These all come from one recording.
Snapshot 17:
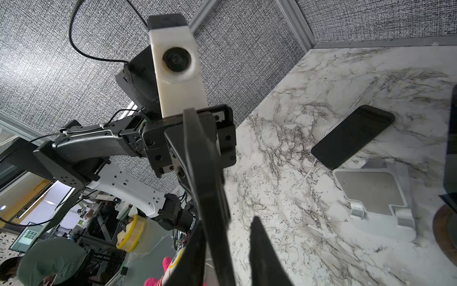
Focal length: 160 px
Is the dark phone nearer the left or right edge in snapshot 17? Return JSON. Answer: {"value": "right"}
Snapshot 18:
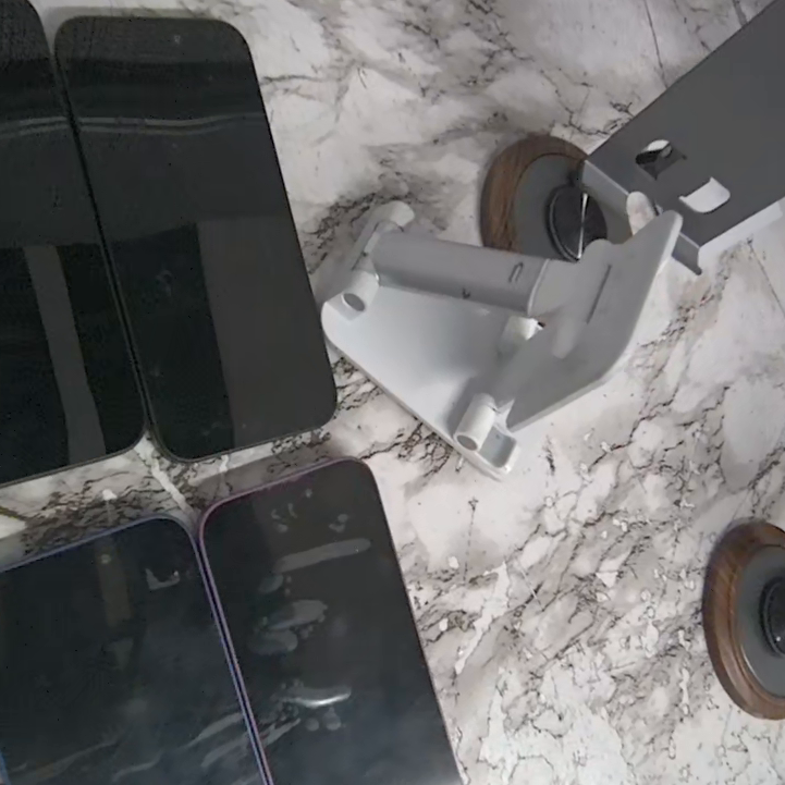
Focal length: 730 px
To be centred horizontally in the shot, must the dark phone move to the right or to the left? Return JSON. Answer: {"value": "right"}
